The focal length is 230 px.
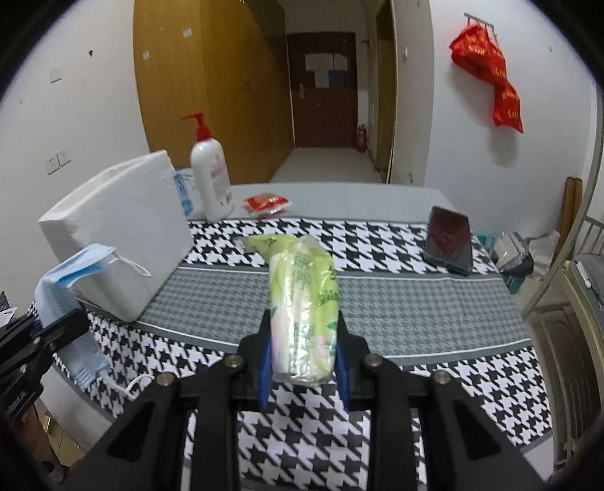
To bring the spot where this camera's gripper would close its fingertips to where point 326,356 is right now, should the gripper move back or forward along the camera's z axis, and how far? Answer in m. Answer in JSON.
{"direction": "back", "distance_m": 0.036}

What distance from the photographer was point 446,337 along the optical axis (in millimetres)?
197

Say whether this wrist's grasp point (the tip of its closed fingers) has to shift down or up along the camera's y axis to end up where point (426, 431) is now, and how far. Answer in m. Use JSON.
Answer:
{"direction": "down", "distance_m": 0.023}

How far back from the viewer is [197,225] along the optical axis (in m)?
0.400

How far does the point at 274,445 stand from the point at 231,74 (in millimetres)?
1945

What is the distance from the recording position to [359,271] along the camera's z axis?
0.282 metres

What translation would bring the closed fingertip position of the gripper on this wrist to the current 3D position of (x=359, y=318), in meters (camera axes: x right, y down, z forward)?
(0.058, 0.027, 0.100)

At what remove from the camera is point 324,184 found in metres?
0.486

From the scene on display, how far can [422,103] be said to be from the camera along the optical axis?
0.981 metres

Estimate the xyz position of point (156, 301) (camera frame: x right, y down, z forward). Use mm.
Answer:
(-194, 59, 259)

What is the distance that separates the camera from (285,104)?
2.832 metres

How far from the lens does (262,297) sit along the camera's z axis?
0.853ft

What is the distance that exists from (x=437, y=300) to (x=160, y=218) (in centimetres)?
36.1

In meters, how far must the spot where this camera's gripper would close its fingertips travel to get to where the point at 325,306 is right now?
0.029

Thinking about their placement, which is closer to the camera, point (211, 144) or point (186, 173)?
point (211, 144)

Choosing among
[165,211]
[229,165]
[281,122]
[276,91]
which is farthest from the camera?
[281,122]

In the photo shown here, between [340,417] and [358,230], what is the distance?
26.5 cm

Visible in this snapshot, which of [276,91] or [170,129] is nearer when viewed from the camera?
[170,129]

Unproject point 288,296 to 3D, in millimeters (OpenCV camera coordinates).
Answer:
(-6, 18, 105)

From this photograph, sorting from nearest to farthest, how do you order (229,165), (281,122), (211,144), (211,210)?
(211,144), (211,210), (229,165), (281,122)

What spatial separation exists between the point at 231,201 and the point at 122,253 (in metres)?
0.251

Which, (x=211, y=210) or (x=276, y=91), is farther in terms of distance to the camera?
(x=276, y=91)

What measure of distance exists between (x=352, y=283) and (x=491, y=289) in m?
0.200

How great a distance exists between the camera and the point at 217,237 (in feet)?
1.189

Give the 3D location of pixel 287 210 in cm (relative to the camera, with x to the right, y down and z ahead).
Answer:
(-2.6, -8.3, 40.5)

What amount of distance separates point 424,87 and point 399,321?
1350 mm

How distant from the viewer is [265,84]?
1946mm
